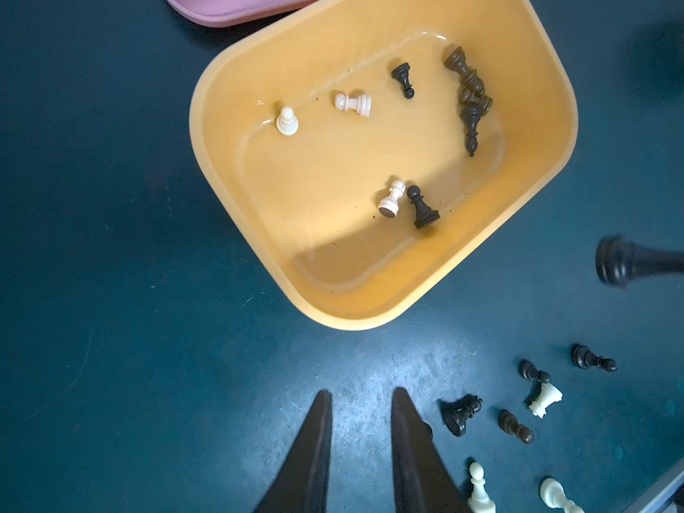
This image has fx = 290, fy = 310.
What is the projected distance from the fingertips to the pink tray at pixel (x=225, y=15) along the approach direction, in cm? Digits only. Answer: 18.4
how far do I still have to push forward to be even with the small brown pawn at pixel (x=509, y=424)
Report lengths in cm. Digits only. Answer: 9.5
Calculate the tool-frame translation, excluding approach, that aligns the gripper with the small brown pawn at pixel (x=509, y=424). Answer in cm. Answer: right: 12.8 and down: 15.0
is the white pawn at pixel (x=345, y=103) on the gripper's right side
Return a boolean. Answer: false
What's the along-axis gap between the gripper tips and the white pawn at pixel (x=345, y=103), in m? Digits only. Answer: 0.183
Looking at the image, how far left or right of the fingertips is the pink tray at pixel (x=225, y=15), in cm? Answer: left: 9.3
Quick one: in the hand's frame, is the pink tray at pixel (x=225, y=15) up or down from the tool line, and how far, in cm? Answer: up: 13.2
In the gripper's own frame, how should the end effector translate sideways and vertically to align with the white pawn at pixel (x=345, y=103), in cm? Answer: left: 1.1 and up: 8.1
